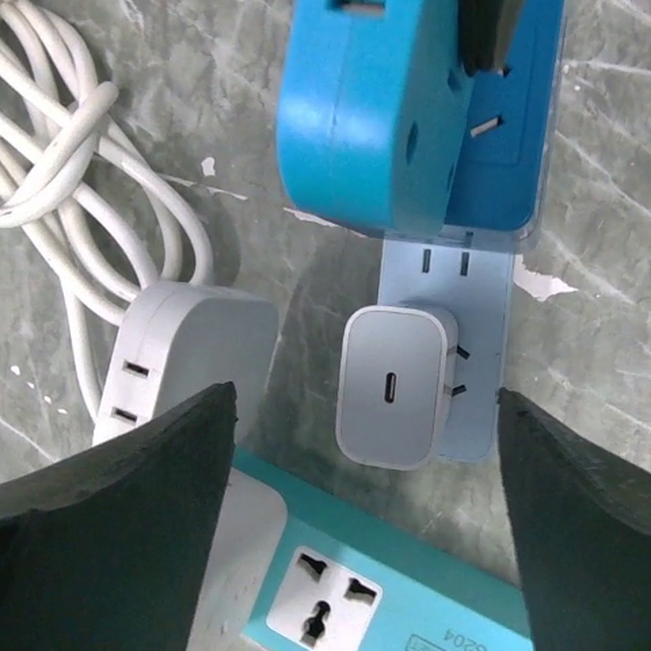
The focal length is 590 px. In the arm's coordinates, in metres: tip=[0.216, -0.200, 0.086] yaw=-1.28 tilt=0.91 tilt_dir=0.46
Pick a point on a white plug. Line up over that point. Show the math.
White plug: pixel (398, 362)
Where the gripper would land: (372, 395)
Error right in the picture ~ 0.007 m
Error up in the picture ~ 0.009 m
Picture right, in the arm's axes = (cos(yaw), sin(yaw)) = (cos(-1.28), sin(-1.28)) = (0.287, -0.958)
Picture up, in the arm's axes = (-sin(yaw), cos(yaw)) = (0.958, 0.287)
Move = error right * picture right + error up * picture up = 0.007 * (0.287, -0.958) + 0.009 * (0.958, 0.287) = (0.011, -0.004) m
Goal = tip + move = (0.216, -0.200) + (0.011, -0.004) = (0.227, -0.204) m
Distance to move = sqrt(0.011**2 + (-0.004)**2) = 0.012 m
Lined up already (within 0.02 m)? 0.012 < 0.02, so yes
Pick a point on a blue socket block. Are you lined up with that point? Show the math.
Blue socket block: pixel (377, 84)
Where the gripper would land: (372, 395)
Error right in the picture ~ 0.020 m
Error up in the picture ~ 0.047 m
Picture right, in the arm's axes = (cos(yaw), sin(yaw)) = (cos(-1.28), sin(-1.28)) = (0.287, -0.958)
Picture up, in the arm's axes = (-sin(yaw), cos(yaw)) = (0.958, 0.287)
Move = error right * picture right + error up * picture up = 0.020 * (0.287, -0.958) + 0.047 * (0.958, 0.287) = (0.051, -0.006) m
Goal = tip + move = (0.216, -0.200) + (0.051, -0.006) = (0.267, -0.206) m
Distance to move = sqrt(0.051**2 + (-0.006)**2) = 0.051 m
Lined up (within 0.02 m)? 0.051 >= 0.02, so no
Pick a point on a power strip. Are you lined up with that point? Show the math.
Power strip: pixel (365, 590)
Where the gripper would land: (372, 395)
Error right in the picture ~ -0.013 m
Error up in the picture ~ -0.071 m
Picture right, in the arm's axes = (cos(yaw), sin(yaw)) = (cos(-1.28), sin(-1.28)) = (0.287, -0.958)
Picture up, in the arm's axes = (-sin(yaw), cos(yaw)) = (0.958, 0.287)
Move = error right * picture right + error up * picture up = -0.013 * (0.287, -0.958) + (-0.071) * (0.958, 0.287) = (-0.072, -0.008) m
Goal = tip + move = (0.216, -0.200) + (-0.072, -0.008) = (0.144, -0.208) m
Distance to move = sqrt((-0.072)**2 + (-0.008)**2) = 0.072 m
Lined up (within 0.02 m)? 0.072 >= 0.02, so no
